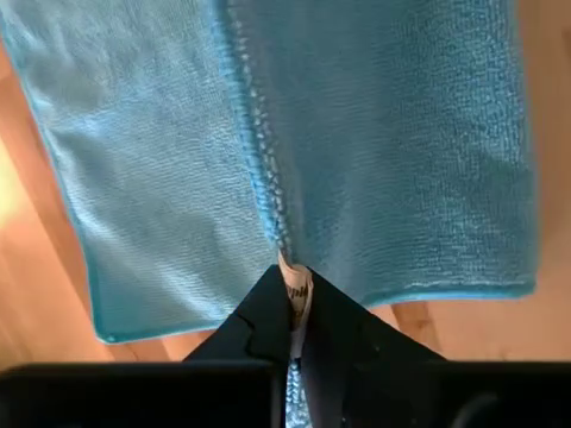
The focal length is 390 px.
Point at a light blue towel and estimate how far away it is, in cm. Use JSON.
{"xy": [302, 125], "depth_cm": 16.7}
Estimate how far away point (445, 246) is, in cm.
16.8
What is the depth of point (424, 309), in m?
0.18
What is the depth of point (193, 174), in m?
0.20
